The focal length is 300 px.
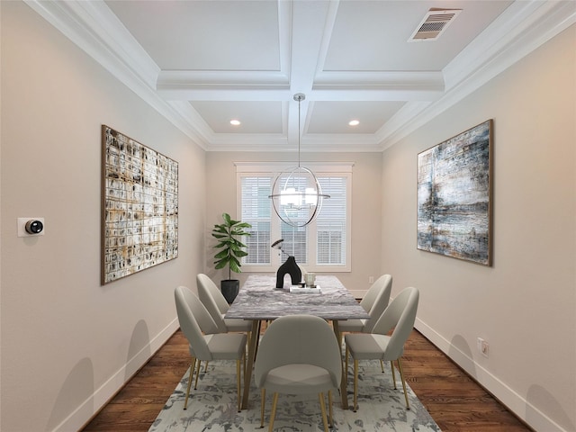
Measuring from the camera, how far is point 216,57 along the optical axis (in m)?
2.53

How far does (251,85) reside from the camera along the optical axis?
113 inches

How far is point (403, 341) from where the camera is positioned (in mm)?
2146

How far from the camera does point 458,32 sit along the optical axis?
2207 millimetres

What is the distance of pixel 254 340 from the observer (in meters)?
2.29

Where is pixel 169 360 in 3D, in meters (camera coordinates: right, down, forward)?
(-1.17, 1.43, 2.96)

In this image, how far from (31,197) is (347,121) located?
3637 mm

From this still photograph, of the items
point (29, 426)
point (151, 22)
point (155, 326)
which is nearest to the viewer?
point (29, 426)

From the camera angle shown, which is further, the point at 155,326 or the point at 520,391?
the point at 155,326

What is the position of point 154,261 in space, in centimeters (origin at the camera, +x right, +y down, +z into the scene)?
(-135, 46, 303)

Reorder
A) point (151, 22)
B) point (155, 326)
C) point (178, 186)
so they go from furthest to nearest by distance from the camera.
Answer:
1. point (178, 186)
2. point (155, 326)
3. point (151, 22)

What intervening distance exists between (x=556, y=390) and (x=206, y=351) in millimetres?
2225

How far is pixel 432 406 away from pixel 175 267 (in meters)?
2.97

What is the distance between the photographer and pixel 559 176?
1.80 meters

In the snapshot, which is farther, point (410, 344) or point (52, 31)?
point (410, 344)

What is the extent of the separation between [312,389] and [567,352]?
150 centimetres

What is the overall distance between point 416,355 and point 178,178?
11.1ft

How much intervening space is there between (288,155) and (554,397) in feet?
14.1

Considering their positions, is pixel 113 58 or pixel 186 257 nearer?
pixel 113 58

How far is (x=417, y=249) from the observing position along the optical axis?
3.76m

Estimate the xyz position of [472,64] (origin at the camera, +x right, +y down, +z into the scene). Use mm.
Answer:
(1497, -1234, 2436)

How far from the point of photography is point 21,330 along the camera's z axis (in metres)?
1.52

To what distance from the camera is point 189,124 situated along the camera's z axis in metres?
3.92
